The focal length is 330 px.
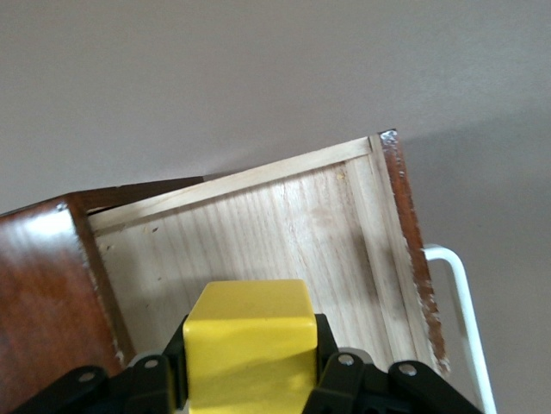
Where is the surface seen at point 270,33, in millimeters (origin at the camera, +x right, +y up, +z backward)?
(-7, 179, -338)

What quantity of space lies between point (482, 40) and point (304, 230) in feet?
0.858

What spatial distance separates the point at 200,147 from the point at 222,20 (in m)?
0.133

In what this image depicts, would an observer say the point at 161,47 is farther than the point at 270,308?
Yes

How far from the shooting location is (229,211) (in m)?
0.243

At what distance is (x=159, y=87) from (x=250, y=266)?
232 millimetres

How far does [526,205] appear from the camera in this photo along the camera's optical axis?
33.2 centimetres

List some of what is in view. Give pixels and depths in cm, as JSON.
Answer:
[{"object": "yellow block", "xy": [250, 348], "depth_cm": 12.4}]

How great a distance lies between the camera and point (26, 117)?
14.99 inches

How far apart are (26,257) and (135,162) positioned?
218 millimetres

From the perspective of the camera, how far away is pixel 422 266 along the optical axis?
0.586 feet

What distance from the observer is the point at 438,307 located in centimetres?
35.5

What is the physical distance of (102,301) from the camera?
6.70 inches

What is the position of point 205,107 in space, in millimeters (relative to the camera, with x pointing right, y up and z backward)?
(-77, 108, -355)

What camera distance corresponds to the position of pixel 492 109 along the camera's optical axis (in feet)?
1.062

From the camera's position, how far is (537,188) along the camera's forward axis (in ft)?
1.077

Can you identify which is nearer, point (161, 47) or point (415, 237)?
point (415, 237)
